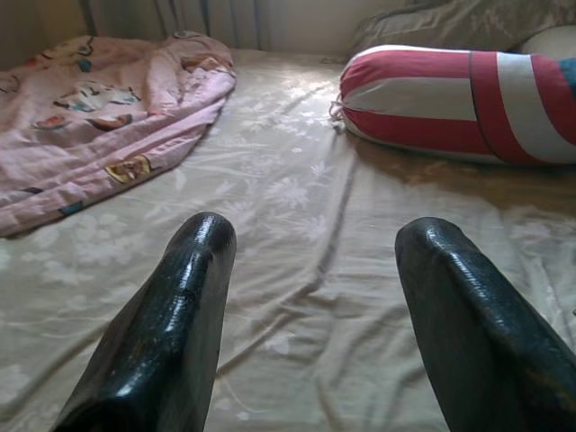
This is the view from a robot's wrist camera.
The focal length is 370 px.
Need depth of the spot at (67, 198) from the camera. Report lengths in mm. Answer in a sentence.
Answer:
I'd estimate 564 mm.
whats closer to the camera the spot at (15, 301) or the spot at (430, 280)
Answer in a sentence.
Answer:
I'd say the spot at (430, 280).
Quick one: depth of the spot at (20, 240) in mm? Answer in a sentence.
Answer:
The spot at (20, 240) sits about 511 mm away.
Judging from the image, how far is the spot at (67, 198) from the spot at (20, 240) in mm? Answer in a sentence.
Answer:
That's roughly 89 mm.
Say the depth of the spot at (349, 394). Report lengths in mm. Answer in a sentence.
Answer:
The camera is 359 mm from the spot at (349, 394).
